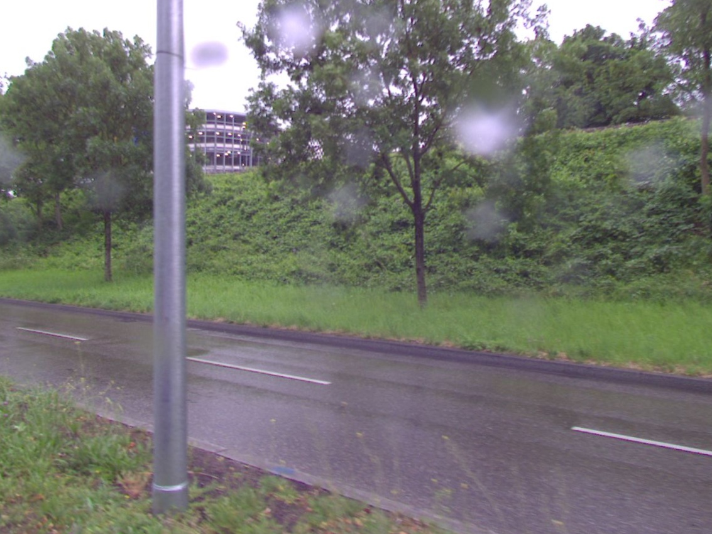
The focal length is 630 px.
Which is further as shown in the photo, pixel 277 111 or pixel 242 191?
pixel 242 191

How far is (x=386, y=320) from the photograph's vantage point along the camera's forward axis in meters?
12.0

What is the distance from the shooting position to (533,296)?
54.7ft

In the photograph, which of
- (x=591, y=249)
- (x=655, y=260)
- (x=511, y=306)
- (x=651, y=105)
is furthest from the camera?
(x=651, y=105)

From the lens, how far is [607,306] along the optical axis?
12746 millimetres

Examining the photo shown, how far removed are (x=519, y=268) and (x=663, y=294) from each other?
13.7 feet

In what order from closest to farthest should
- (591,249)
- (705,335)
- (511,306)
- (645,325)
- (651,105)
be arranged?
(705,335) → (645,325) → (511,306) → (591,249) → (651,105)

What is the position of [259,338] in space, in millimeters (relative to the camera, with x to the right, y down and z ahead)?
(-2007, 1441, 12936)

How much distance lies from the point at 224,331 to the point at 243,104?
5.04m

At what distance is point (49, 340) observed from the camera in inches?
460

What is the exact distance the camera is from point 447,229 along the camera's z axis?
2207 centimetres

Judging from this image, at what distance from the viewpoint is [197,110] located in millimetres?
24350

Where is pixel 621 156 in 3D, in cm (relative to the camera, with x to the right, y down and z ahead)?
(935, -384, 2255)

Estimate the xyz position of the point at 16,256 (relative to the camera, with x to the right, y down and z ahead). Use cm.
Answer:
(-2258, -68, 4051)

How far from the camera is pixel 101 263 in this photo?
99.9ft

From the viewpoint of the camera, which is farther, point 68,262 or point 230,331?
point 68,262

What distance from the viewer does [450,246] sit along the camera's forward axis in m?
20.9

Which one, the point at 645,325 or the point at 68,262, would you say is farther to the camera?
the point at 68,262

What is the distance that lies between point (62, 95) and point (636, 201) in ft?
69.1

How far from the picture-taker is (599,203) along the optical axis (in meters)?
20.0

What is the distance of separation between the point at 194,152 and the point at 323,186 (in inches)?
516

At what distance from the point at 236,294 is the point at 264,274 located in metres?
4.63

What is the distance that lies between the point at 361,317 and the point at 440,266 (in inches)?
290
